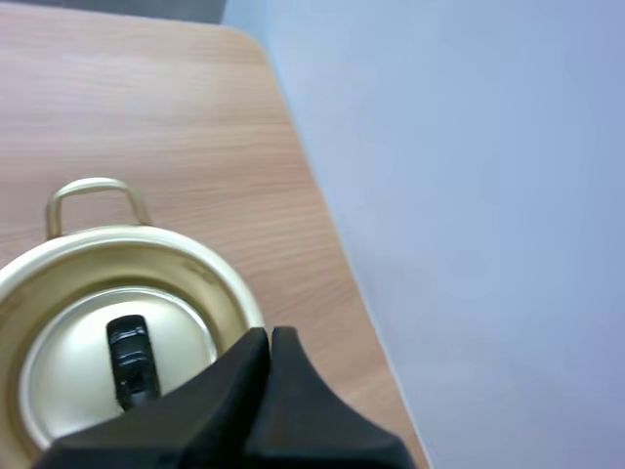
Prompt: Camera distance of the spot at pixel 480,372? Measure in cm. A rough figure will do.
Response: about 27cm

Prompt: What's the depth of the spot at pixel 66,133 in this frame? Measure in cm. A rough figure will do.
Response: about 32cm

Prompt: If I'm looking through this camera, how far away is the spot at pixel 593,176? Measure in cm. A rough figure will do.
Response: about 18cm

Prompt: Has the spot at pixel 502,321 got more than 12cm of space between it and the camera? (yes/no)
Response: yes

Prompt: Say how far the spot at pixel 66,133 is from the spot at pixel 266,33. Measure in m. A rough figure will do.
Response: about 0.26m

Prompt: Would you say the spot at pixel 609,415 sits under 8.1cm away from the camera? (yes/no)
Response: no

